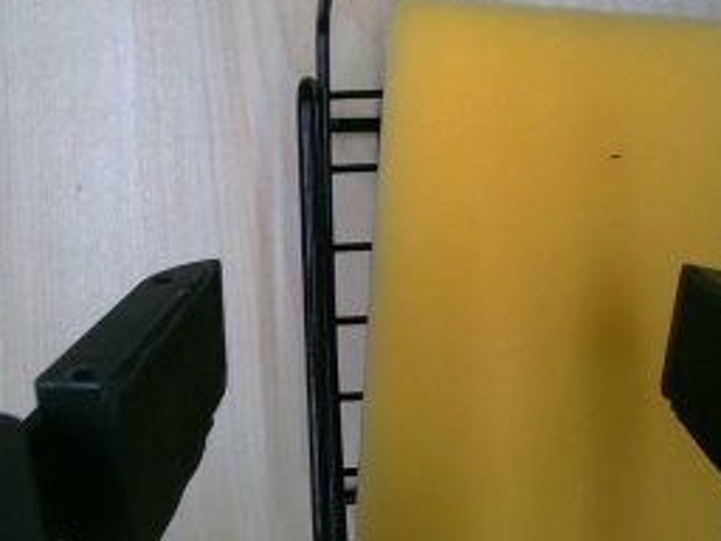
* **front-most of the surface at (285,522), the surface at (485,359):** The surface at (485,359)
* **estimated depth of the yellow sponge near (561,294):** 4.5 inches
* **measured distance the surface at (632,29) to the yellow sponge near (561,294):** 2.1 inches
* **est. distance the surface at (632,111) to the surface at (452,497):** 3.2 inches
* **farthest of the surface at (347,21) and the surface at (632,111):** The surface at (347,21)
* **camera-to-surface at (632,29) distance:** 4.5 inches
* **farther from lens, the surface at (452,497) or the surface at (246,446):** The surface at (246,446)
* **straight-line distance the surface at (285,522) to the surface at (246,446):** 1.0 inches
